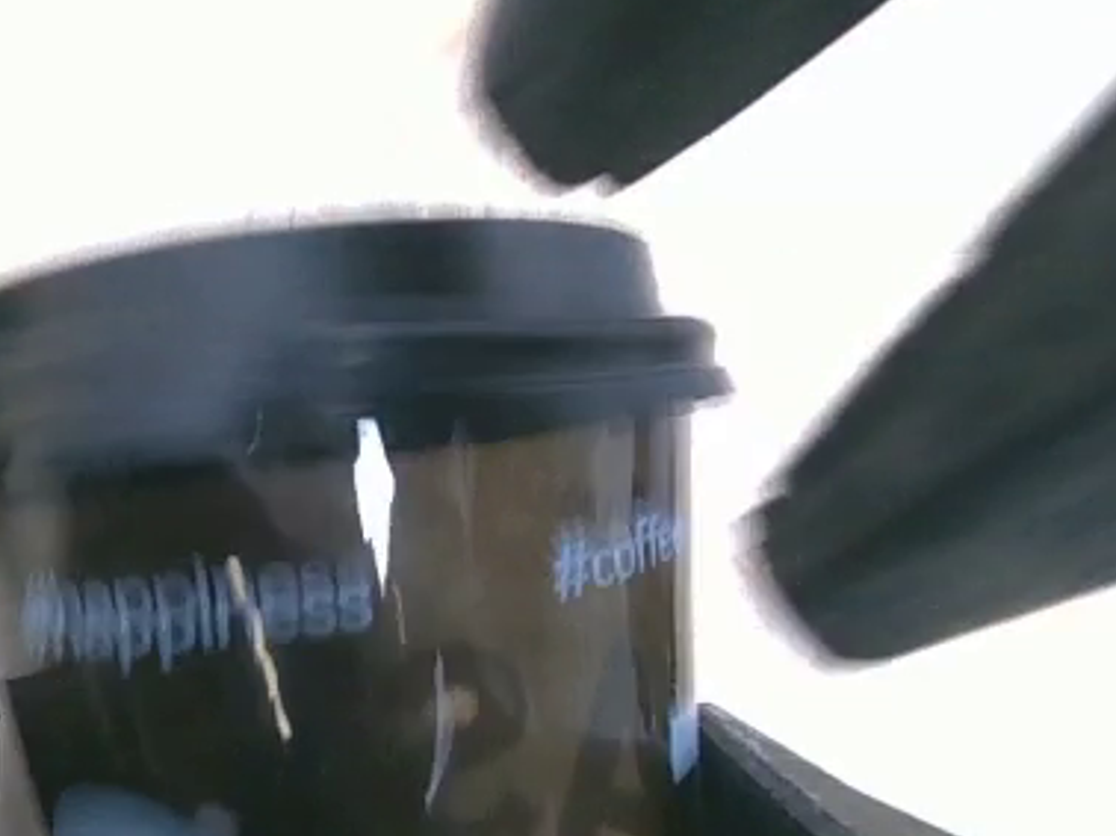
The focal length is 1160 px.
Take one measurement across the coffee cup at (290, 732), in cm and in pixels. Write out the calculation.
True size ≈ 6.9 cm
Edges: (19, 732), (692, 732)
Size in the image = 692 - 19 = 673 px
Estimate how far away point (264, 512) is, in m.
0.094
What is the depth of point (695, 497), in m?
0.221
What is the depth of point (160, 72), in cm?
20.1
